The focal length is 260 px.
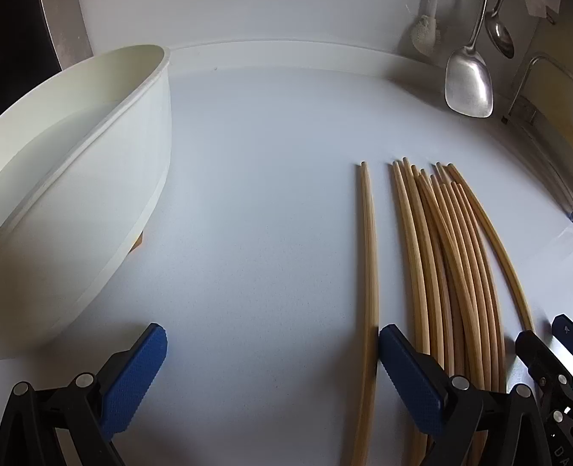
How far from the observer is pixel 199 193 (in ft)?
0.521

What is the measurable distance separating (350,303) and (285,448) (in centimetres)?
7.5

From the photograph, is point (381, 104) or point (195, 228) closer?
point (195, 228)

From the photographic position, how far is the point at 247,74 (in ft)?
0.922

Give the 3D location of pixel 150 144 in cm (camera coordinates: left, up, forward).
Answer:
(6.5, 4.4, 11.0)

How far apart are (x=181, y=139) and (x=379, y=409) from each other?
226 mm

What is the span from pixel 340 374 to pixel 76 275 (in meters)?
0.123

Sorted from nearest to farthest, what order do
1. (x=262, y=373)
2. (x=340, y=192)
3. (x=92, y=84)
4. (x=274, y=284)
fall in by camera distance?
(x=262, y=373) → (x=274, y=284) → (x=340, y=192) → (x=92, y=84)

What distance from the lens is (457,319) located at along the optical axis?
11.3cm

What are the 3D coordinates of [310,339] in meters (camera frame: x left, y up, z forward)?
(-0.011, -0.047, 0.111)

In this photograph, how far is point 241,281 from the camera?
0.126 m

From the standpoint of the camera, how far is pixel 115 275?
12.3 cm

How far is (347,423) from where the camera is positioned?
0.089m

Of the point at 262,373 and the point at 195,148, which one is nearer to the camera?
the point at 262,373

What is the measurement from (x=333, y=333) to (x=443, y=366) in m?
0.060

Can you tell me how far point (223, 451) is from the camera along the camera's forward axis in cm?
7.8

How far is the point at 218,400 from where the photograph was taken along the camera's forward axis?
9.2 cm

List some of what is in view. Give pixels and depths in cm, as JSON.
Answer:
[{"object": "white bin", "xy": [58, 206], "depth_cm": 6.1}]
